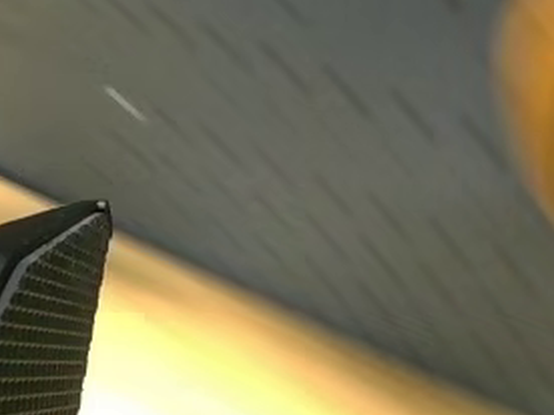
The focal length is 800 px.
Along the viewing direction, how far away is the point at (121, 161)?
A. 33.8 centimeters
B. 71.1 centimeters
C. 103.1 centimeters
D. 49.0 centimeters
A.
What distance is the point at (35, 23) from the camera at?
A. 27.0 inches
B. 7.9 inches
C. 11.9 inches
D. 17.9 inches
C.
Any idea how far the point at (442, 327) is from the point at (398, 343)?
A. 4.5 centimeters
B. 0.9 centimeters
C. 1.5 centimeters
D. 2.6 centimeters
D.
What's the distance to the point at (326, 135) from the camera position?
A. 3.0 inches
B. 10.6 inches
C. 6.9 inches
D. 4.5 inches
B.
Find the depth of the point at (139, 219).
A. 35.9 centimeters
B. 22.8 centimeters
A.
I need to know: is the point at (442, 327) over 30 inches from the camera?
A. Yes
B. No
B.
